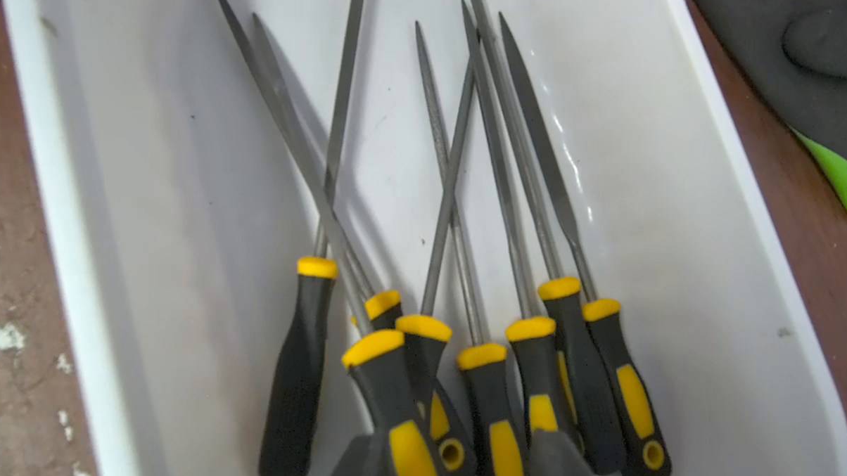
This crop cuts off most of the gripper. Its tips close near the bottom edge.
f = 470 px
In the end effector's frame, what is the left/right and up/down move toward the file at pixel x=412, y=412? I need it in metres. 0.01m to the left / 0.02m down
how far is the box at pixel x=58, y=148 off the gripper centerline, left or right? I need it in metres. 0.07m to the left
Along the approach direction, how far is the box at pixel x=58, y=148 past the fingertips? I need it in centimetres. Approx. 2cm
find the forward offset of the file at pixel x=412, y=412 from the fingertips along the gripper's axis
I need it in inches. Approx. 1in
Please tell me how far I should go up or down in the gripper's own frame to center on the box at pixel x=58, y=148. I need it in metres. 0.05m up
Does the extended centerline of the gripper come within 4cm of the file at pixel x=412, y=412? Yes
